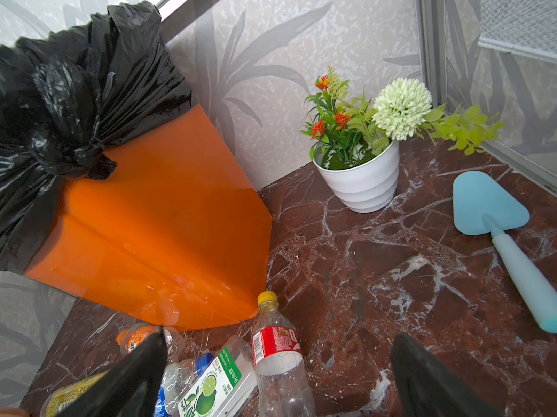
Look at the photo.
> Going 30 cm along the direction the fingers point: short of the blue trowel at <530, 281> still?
nope
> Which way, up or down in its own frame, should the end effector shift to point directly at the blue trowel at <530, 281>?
down
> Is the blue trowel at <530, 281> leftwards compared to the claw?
nope
